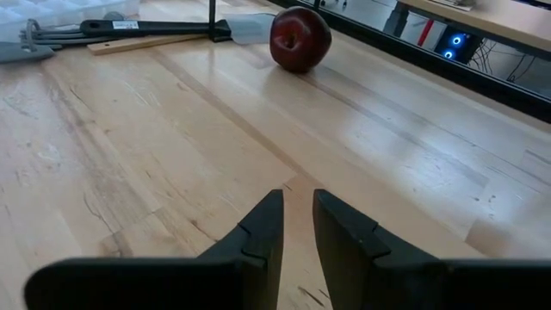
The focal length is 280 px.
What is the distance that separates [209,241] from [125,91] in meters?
0.170

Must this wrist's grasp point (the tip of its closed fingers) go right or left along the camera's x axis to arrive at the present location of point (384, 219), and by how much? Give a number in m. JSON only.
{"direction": "right", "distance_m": 0.062}

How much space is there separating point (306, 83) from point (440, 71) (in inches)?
8.68

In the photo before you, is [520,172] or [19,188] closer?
[19,188]

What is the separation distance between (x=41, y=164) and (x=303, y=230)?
0.556 feet

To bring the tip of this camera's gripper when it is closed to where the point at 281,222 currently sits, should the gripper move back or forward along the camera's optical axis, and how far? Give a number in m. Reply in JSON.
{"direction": "back", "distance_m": 0.032}

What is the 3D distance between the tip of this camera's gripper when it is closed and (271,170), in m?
0.095

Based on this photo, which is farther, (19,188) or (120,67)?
(120,67)

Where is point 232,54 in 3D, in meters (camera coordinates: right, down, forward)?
(-0.051, -0.120, 0.339)

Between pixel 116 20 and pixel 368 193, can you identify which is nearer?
pixel 368 193

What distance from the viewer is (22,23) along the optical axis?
270 millimetres

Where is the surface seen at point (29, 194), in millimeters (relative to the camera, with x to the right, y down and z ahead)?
(-140, 23, 159)

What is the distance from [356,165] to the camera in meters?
0.221

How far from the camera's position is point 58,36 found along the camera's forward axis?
0.920 feet

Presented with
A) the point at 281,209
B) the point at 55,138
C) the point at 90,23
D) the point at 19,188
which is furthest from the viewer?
the point at 90,23

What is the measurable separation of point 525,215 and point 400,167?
94 mm

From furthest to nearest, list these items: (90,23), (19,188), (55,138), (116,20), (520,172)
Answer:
(116,20) → (90,23) → (520,172) → (55,138) → (19,188)

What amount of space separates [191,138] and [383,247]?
7.12 inches

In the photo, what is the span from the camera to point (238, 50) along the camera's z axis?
35.0 centimetres

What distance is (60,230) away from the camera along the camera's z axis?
0.146 meters

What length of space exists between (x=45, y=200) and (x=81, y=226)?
0.030 meters

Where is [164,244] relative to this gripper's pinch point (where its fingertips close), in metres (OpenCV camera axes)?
(-0.070, 0.030, 0.040)

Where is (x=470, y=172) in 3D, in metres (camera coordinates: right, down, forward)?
(0.167, 0.016, 0.236)

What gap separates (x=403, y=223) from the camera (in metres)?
0.184

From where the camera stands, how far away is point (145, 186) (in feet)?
0.575

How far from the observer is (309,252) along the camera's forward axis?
0.159m

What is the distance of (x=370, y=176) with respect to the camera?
21.4cm
